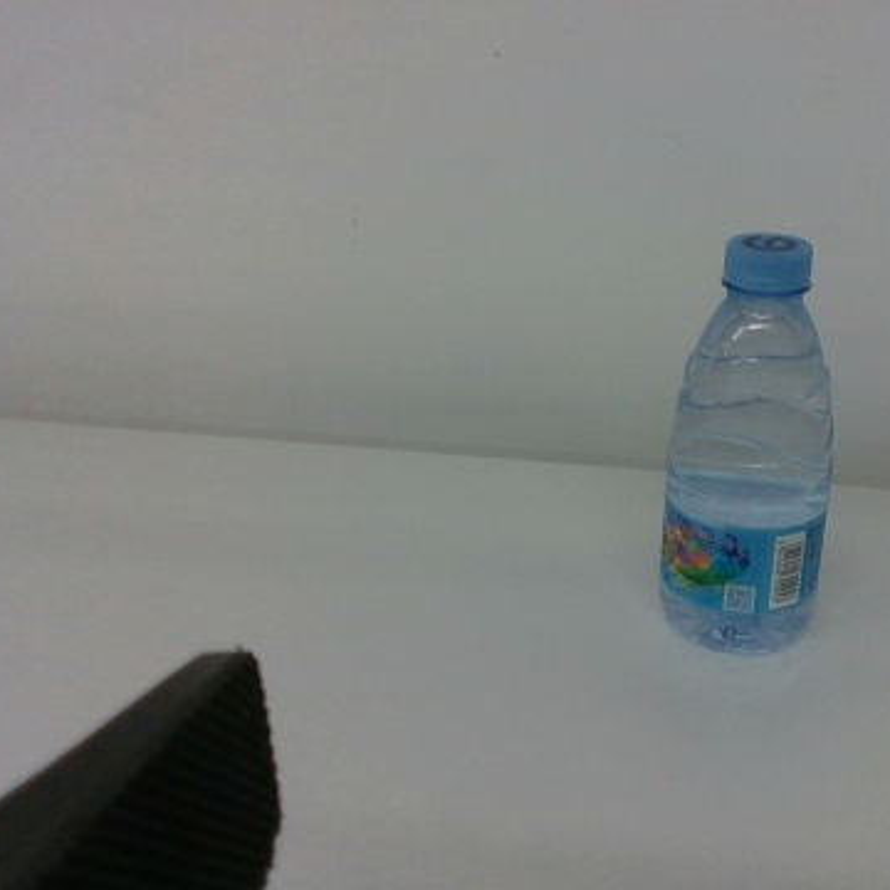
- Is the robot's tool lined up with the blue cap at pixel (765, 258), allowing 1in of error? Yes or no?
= No.
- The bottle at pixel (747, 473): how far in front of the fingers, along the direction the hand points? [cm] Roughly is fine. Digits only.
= 31
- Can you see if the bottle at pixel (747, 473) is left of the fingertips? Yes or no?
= No.
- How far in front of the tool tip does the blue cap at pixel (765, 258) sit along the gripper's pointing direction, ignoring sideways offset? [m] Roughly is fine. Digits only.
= 0.33
